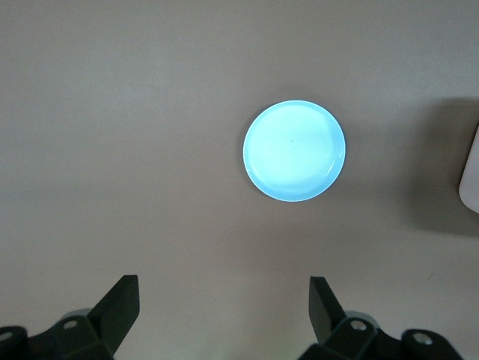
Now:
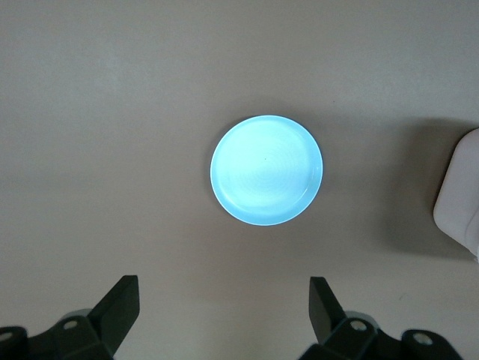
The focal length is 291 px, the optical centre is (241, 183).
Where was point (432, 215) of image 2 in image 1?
[457, 192]
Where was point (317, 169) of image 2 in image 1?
[340, 148]
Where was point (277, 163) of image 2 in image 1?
[303, 144]
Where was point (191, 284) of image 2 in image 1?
[227, 257]
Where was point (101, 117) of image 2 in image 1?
[151, 108]
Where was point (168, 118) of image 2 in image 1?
[207, 106]
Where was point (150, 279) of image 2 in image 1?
[191, 251]
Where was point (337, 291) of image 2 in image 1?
[363, 267]
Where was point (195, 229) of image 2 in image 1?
[230, 206]
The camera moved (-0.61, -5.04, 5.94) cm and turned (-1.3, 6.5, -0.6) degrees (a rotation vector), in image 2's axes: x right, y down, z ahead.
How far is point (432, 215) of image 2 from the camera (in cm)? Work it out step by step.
In image 1: (457, 192)
Lens distortion: small
Corrected for the turn = (457, 192) rotated by (1.3, -6.5, 0.6) degrees = (409, 187)
Shift in y = 187 - 215 = -28 px
Pixels from centre = 187 - 183 = 4 px
Depth = (focal length * move down - pixels from centre * move ahead) / shift = (291 * (-5.04) - 4 * 5.94) / (-28) = (-1466.64 - 23.76) / (-28) = -1490.4 / (-28) = 53.2 cm
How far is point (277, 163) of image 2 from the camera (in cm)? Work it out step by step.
In image 1: (303, 144)
Lens distortion: small
Corrected for the turn = (303, 144) rotated by (1.3, -6.5, 0.6) degrees = (270, 138)
Shift in y = 138 - 163 = -25 px
Pixels from centre = 138 - 183 = -45 px
Depth = (focal length * move down - pixels from centre * move ahead) / shift = (291 * (-5.04) - (-45) * 5.94) / (-25) = (-1466.64 - (-267.3)) / (-25) = -1199.34 / (-25) = 48.0 cm
